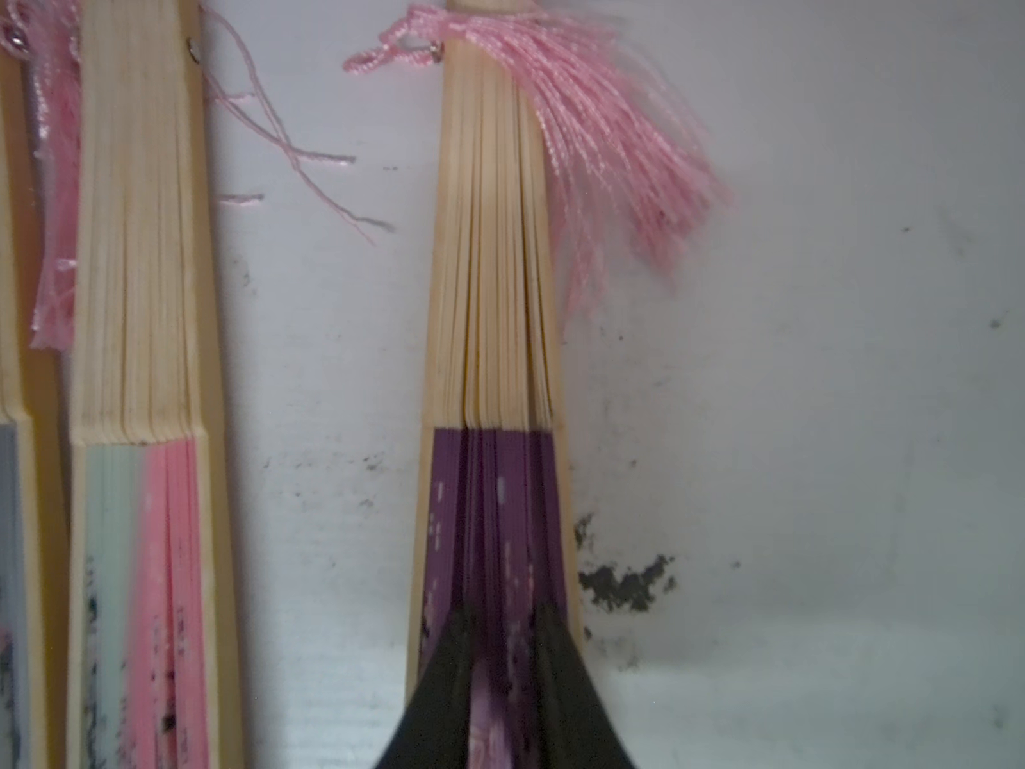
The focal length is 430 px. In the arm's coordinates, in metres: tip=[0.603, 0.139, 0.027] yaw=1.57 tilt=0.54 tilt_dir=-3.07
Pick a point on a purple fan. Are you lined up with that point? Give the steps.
Purple fan: at (490, 519)
Spot straight below the gripper: (505, 626)
Gap right in the image ≈ -0.003 m
Gap up in the image ≈ 0.024 m
Image right, in the arm's axes = (cos(yaw), sin(yaw)) = (cos(1.57), sin(1.57)) = (0.001, 1.000)
Image up, in the arm's axes = (-sin(yaw), cos(yaw)) = (-1.000, 0.001)
Move = gap right * image right + gap up * image up = -0.003 * (0.001, 1.000) + 0.024 * (-1.000, 0.001) = (-0.024, -0.003) m
New position = tip + move = (0.603, 0.139) + (-0.024, -0.003) = (0.579, 0.136) m
Length of the move = sqrt((-0.024)^2 + (-0.003)^2) = 0.024 m
Lined up (within 0.02 m)? 0.024 >= 0.02, so no
